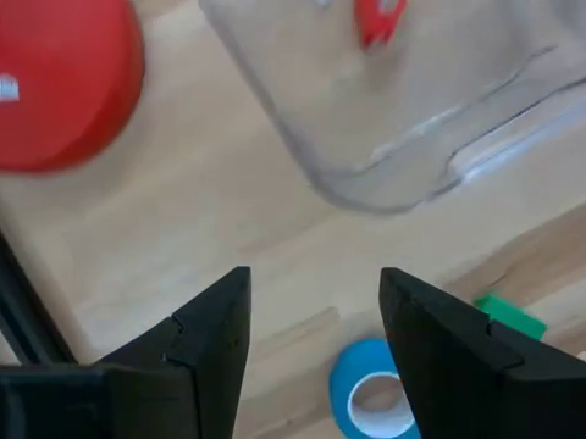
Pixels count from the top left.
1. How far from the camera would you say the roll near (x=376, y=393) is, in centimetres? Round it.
Approx. 26 cm
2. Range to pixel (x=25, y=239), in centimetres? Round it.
Approx. 25 cm
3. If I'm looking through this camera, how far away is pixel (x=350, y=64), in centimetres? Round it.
Approx. 25 cm
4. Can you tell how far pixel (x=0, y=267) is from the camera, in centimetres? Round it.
Approx. 24 cm
